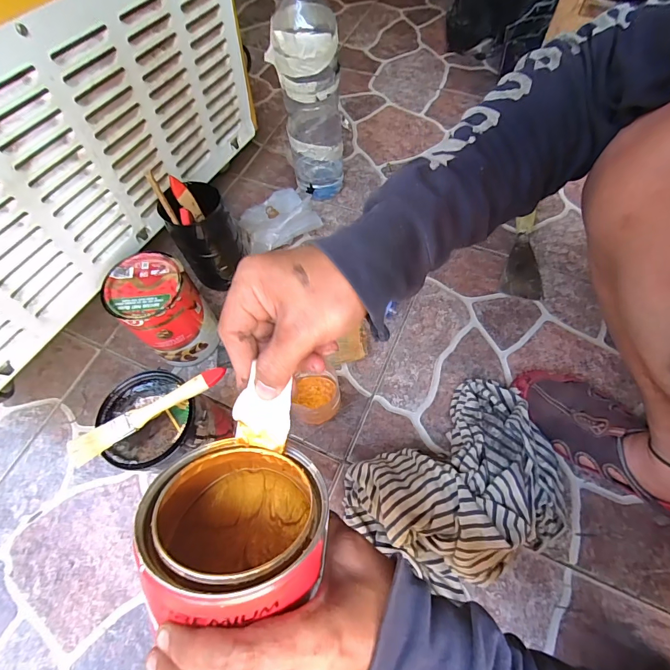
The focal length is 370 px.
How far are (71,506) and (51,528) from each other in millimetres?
32

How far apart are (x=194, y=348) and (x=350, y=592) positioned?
0.398 m

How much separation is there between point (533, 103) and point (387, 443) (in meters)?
0.385

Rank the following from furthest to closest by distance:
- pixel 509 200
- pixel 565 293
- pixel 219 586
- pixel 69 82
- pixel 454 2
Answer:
pixel 454 2 > pixel 565 293 > pixel 69 82 > pixel 509 200 > pixel 219 586

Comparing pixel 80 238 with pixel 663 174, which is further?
pixel 80 238

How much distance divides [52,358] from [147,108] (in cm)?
39.3

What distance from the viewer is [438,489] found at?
1.231 ft

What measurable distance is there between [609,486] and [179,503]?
1.586 ft

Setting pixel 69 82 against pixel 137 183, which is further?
pixel 137 183

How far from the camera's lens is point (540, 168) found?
0.255 m

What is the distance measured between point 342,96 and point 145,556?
0.910 m

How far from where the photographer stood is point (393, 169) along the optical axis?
0.719m

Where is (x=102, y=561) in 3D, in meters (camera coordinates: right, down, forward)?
(-0.280, 0.272, 0.450)

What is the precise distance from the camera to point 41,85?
0.351 m

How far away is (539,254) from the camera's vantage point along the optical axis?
24.14 inches

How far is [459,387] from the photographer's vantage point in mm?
506

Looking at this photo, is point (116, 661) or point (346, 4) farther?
point (346, 4)

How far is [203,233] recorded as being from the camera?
0.486 metres

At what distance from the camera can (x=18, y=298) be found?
1.344 feet

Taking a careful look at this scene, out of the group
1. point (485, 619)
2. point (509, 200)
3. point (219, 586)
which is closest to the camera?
point (219, 586)

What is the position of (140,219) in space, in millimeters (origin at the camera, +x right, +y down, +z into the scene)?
(-269, -160, 515)

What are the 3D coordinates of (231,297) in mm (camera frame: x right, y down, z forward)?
(-62, -23, 223)

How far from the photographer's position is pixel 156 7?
423 millimetres
